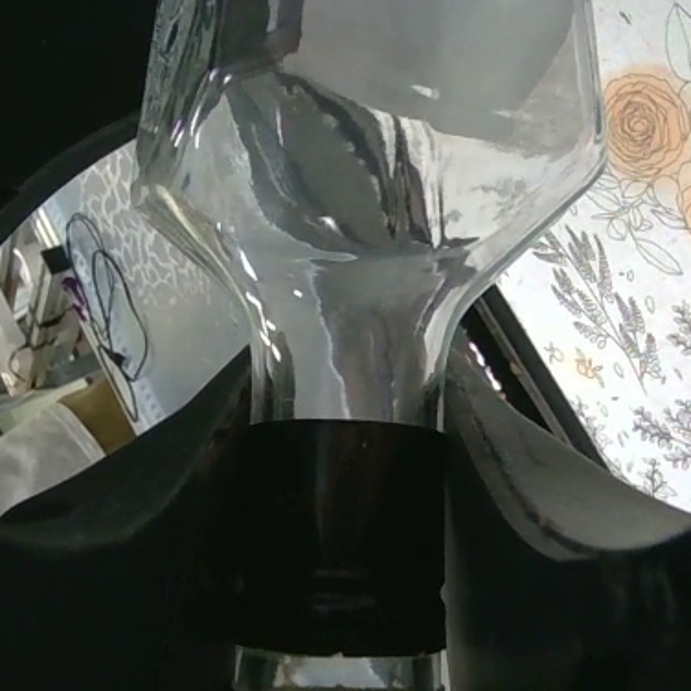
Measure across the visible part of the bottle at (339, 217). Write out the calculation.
Physical size: about 6.5 cm
Edges: (147, 217), (555, 217)
Size in the image = 555 - 147 = 408 px
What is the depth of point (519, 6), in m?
0.12
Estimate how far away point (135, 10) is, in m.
0.17
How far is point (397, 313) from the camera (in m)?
0.12
